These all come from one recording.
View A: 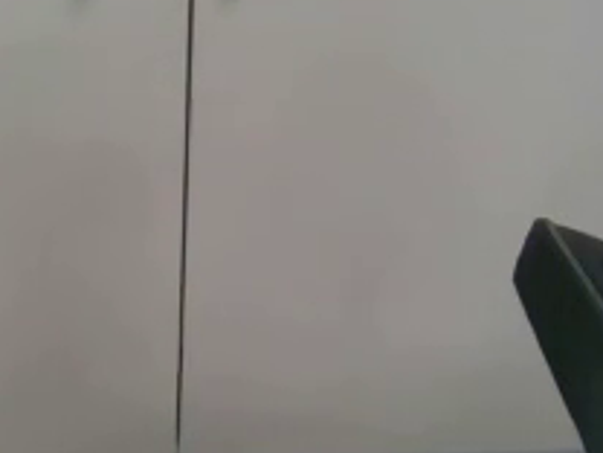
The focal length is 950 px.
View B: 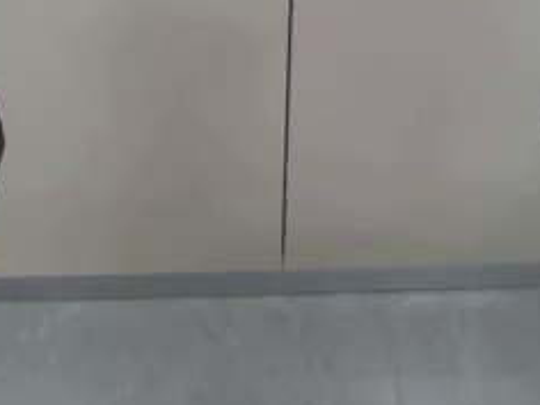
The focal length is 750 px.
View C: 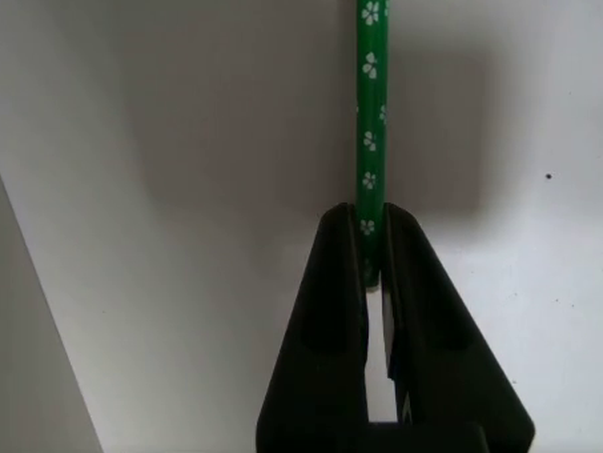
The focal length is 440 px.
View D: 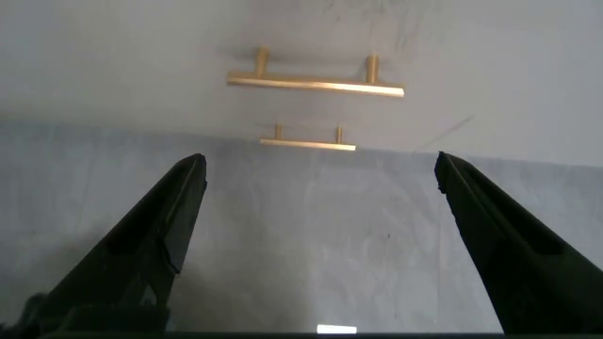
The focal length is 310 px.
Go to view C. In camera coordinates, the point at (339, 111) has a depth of 0.140 m.
